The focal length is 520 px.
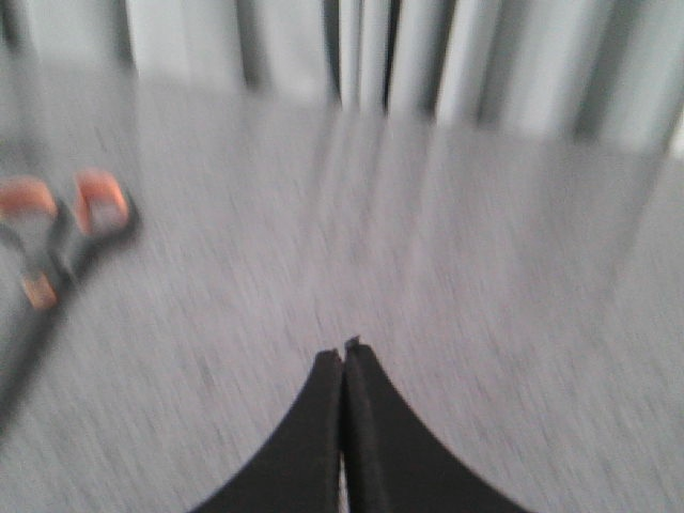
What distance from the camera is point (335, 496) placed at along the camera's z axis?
6.4 centimetres

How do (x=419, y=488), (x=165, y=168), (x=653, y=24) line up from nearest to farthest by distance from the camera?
(x=419, y=488) < (x=165, y=168) < (x=653, y=24)

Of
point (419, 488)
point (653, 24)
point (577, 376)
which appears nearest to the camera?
point (419, 488)

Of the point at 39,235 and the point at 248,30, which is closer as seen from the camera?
the point at 39,235

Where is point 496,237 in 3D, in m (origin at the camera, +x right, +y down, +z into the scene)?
(0.104, -0.005, 0.364)

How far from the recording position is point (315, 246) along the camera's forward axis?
32.3 cm

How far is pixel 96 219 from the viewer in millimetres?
316

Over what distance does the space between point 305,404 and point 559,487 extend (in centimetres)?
14.1

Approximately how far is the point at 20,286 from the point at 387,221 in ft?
0.720

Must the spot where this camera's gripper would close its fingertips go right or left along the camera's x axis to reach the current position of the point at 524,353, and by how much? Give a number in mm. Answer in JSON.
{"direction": "right", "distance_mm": 85}

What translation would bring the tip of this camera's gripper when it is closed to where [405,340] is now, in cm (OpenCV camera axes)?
(2.8, 1.4, 13.4)

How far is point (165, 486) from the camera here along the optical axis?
0.553ft

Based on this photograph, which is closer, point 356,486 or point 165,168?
point 356,486

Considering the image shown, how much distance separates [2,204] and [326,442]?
0.308 meters

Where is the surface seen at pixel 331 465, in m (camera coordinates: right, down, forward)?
(-0.002, 0.030, 0.071)

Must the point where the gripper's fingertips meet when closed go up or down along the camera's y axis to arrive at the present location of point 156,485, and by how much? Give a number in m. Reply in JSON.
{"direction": "down", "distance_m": 0.045}

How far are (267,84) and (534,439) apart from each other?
55.9 centimetres

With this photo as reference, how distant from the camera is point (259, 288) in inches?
10.85

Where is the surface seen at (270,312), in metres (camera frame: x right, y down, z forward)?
(-0.037, 0.033, 0.258)

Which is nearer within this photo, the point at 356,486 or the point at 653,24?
the point at 356,486

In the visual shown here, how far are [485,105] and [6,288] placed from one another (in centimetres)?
53.4

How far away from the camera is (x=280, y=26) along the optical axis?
2.032 feet

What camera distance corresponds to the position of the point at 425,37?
0.577 metres

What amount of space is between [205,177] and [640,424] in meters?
0.316

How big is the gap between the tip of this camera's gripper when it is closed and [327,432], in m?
0.038

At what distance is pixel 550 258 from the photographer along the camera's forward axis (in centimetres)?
34.4

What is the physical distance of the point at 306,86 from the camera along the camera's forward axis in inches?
25.37
